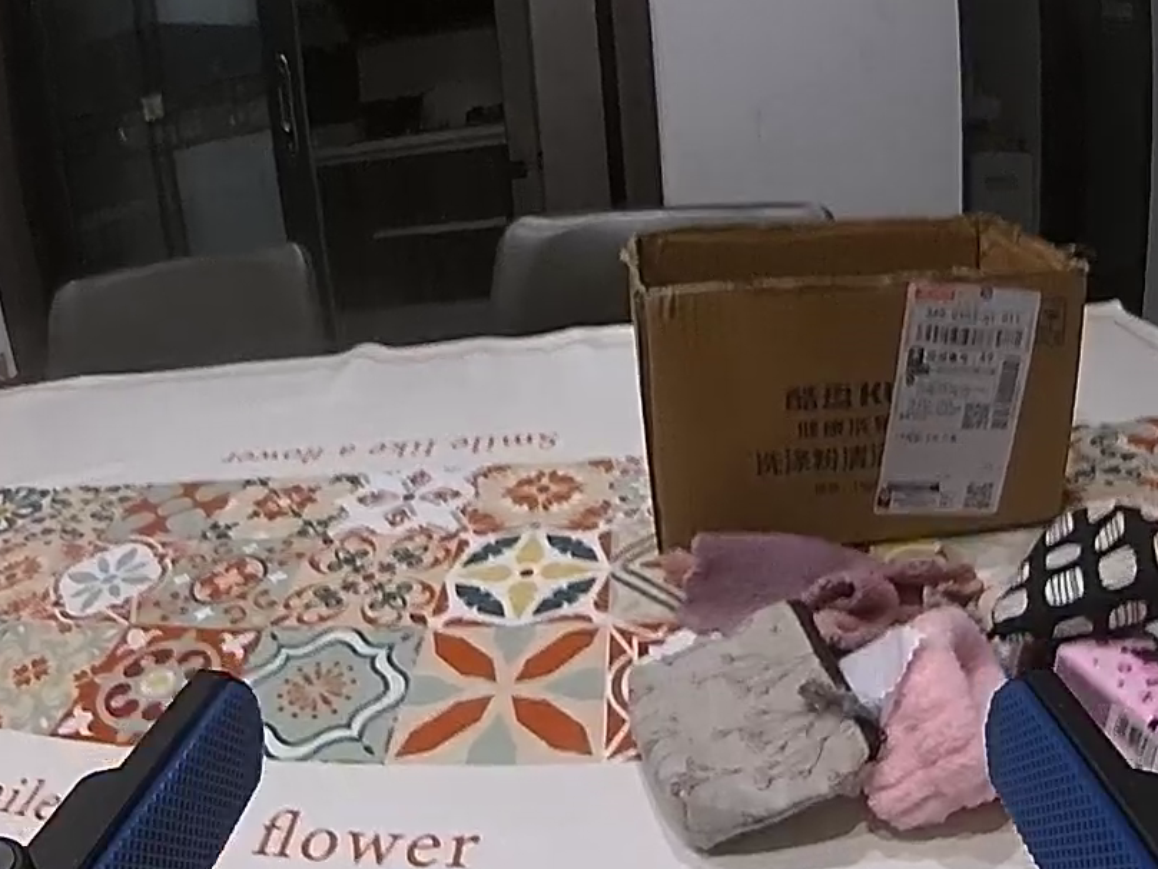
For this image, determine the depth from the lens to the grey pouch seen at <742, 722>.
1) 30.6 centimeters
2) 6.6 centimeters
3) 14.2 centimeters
1
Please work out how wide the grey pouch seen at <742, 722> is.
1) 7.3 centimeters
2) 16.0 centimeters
1
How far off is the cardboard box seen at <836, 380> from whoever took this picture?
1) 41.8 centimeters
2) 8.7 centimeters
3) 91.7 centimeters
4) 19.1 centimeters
1
